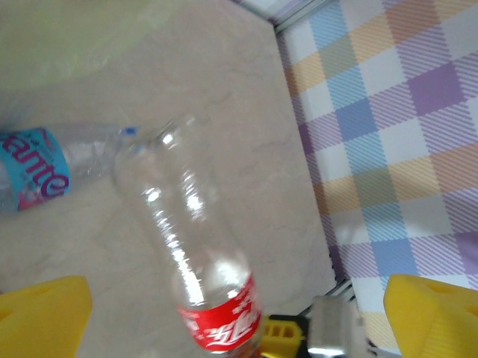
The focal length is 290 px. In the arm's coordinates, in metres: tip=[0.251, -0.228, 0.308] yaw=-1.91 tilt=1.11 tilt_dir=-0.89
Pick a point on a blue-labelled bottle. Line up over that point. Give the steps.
Blue-labelled bottle: pixel (36, 168)
Spot straight below the gripper: (17, 302)
Gap right in the picture ≈ -0.027 m, after correcting for the viewing angle (in raw pixels, the point is right of the landing spot)
Gap up in the picture ≈ 0.107 m
Picture right, in the arm's axes = (cos(yaw), sin(yaw)) = (cos(-1.91), sin(-1.91)) = (-0.333, -0.943)
Picture up, in the arm's axes = (-sin(yaw), cos(yaw)) = (0.943, -0.333)
Move = gap right · picture right + gap up · picture up = -0.027 · (-0.333, -0.943) + 0.107 · (0.943, -0.333) = (0.110, -0.010) m
Goal = tip + move = (0.251, -0.228) + (0.110, -0.010) = (0.361, -0.238) m
Distance to move = √(0.110² + (-0.010)²) = 0.110 m
Lined up already (within 0.02 m)? 0.110 ≥ 0.02, so no
